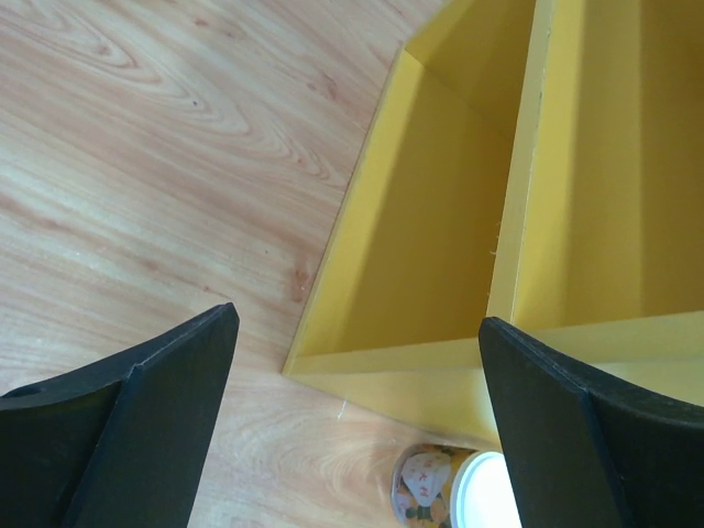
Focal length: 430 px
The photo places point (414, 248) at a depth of 38cm.
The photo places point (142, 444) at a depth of 9cm.
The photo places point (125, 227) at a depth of 26cm.
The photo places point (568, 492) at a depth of 8cm.
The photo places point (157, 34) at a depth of 30cm.
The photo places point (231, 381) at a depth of 28cm.
